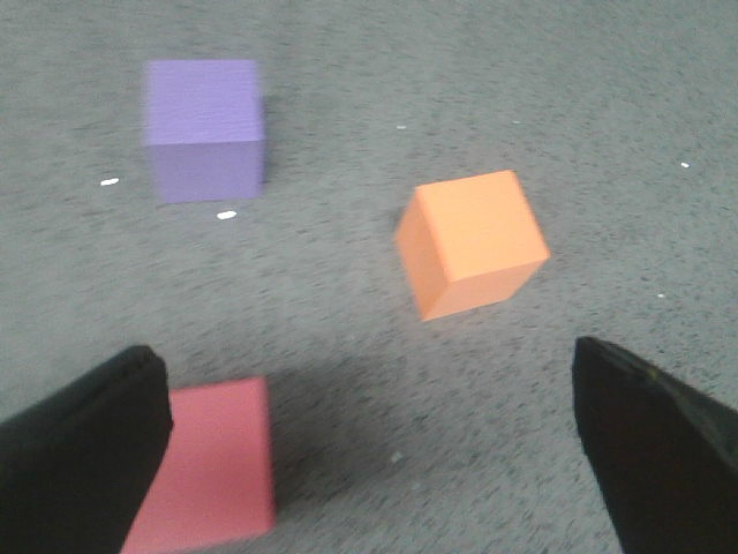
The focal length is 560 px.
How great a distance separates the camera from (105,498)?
0.259 feet

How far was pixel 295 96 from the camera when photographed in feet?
1.347

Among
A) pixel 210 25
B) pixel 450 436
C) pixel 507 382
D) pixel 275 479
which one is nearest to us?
pixel 275 479

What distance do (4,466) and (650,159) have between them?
46.4 centimetres

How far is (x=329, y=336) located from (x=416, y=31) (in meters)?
0.270

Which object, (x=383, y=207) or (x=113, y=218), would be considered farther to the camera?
(x=383, y=207)

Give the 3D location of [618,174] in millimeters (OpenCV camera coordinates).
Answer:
(186, -57, 426)

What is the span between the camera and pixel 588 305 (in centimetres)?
37.1

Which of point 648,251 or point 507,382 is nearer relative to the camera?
point 507,382

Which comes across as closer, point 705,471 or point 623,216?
point 705,471

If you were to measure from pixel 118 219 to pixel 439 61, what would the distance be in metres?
0.268

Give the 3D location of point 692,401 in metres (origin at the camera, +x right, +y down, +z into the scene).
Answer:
(0.041, 0.019, 0.073)

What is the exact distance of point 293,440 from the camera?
0.991 ft

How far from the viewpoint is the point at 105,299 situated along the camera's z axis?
0.320 m

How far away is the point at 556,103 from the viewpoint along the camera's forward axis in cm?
45.0

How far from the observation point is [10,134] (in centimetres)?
35.8

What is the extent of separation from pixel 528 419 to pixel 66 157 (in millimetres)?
324

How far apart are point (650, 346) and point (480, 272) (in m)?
0.146

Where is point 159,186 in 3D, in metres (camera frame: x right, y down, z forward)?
(-0.124, -0.038, 0.334)

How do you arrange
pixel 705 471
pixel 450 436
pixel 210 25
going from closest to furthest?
pixel 705 471, pixel 450 436, pixel 210 25

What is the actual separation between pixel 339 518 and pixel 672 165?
35.2 cm

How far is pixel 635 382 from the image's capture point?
82mm

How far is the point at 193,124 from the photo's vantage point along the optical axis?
0.312 m
